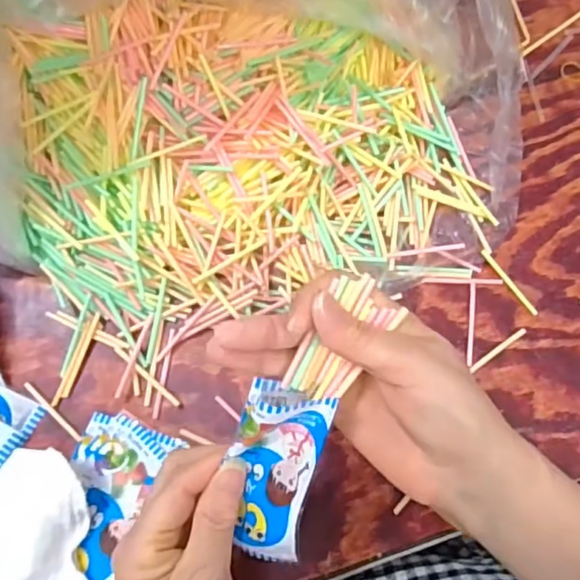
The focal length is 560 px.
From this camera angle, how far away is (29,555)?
0.350m

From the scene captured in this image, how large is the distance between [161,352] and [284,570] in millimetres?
167

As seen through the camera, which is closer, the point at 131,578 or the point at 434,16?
the point at 131,578

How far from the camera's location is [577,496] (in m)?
0.272

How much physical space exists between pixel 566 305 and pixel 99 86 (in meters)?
0.386

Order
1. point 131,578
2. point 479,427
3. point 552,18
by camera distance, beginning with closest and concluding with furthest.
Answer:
point 479,427 < point 131,578 < point 552,18

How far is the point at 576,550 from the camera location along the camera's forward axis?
273 millimetres

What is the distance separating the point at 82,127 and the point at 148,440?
22.9 centimetres

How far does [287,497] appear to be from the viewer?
29.4cm

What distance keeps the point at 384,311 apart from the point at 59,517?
228 mm

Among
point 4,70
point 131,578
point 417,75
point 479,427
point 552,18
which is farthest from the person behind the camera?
point 552,18

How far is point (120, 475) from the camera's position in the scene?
37.9 centimetres

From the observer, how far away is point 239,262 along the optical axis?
16.55 inches

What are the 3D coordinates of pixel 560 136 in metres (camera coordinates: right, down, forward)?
(0.228, -0.129, 0.444)

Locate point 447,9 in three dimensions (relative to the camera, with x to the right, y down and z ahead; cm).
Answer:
(12.4, -22.3, 41.7)

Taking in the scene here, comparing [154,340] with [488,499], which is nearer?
[488,499]

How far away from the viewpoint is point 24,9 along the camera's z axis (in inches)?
16.17

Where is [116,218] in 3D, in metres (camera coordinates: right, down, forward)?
(-0.127, -0.054, 0.423)

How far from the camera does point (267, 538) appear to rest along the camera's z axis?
0.301 meters

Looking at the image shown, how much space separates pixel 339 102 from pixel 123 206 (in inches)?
7.09

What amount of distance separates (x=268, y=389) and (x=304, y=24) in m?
0.289

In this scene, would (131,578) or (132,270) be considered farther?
(132,270)

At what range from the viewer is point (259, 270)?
16.56 inches
